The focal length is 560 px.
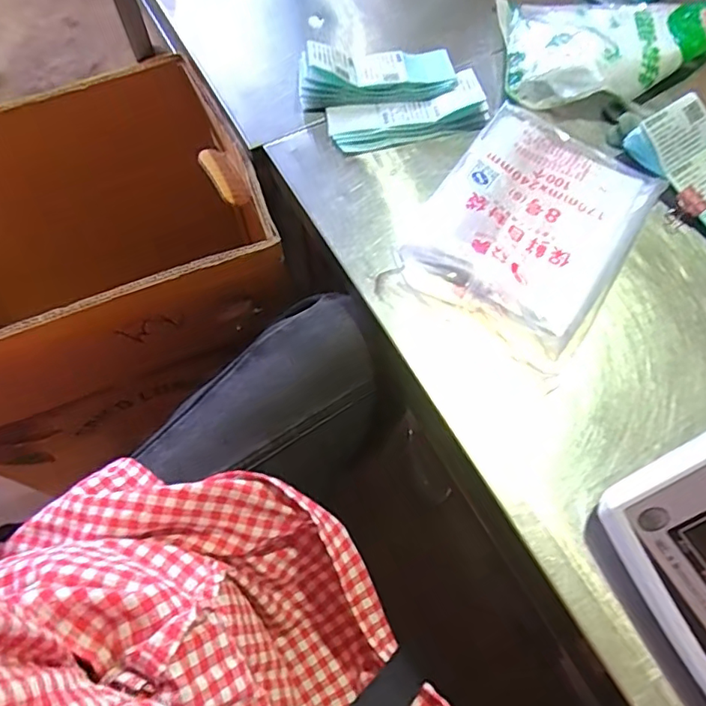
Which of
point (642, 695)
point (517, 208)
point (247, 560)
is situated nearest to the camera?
point (642, 695)

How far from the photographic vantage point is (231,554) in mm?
425

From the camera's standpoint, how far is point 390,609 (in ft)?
2.876

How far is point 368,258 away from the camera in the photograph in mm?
496

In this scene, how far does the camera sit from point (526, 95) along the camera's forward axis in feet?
1.886

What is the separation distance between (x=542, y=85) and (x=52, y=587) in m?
0.600

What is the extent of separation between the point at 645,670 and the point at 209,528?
12.21 inches

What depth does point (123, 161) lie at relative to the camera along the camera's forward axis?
0.732 m

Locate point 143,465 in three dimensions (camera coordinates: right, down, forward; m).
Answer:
(-0.167, 0.090, 0.446)

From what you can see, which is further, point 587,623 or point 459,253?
point 459,253

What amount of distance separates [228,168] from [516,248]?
0.336 meters

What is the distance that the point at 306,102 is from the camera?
22.37 inches

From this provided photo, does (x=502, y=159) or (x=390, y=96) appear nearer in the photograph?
(x=502, y=159)

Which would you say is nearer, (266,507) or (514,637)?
(266,507)

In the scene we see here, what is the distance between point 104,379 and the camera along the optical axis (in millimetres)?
610

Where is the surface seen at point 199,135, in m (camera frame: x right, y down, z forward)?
(-0.200, -0.284, 0.733)

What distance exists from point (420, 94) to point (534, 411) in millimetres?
335

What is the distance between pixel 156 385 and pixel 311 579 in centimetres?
32.1

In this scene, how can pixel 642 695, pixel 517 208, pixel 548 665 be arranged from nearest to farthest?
pixel 642 695, pixel 517 208, pixel 548 665

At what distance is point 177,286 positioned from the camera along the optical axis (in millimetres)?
526

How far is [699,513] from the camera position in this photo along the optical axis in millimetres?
344

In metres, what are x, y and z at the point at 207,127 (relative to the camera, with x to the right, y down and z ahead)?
(-0.189, -0.292, 0.729)

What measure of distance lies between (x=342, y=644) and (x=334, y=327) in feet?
0.900
